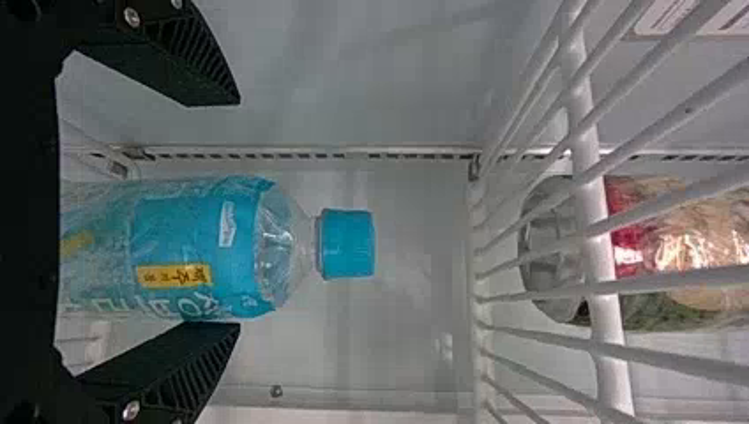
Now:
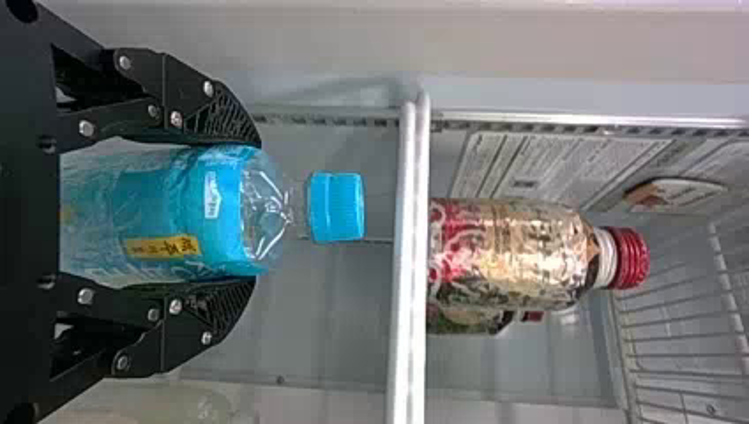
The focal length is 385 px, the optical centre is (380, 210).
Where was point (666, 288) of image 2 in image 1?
out of view
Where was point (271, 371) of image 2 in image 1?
[260, 379]
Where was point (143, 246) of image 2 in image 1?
moved
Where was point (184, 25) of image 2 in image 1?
out of view
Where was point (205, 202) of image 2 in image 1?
moved
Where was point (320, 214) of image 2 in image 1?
moved
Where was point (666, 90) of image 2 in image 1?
out of view
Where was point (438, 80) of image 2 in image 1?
out of view
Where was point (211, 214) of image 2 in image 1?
moved
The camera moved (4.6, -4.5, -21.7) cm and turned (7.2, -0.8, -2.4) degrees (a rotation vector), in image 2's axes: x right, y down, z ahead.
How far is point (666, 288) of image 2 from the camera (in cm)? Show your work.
Same point in image 1: out of view, so can't triangulate
Estimated depth ≈ 41.1 cm
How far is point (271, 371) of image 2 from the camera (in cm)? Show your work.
Same point in image 1: (260, 379)
Lens distortion: small
Corrected for the turn = (260, 379) rotated by (-7.2, 0.8, 2.4) degrees = (250, 434)
Shift in y = 434 − 371 = 63 px
Pixels from centre = 434 − 210 = 224 px
Depth = (focal length × move down − pixels from centre × move ahead) / shift = (385 × (-4.5) − 224 × (-21.7)) / 63 = (-1732.5 − (-4860.8)) / 63 = 3128.3 / 63 = 49.7 cm
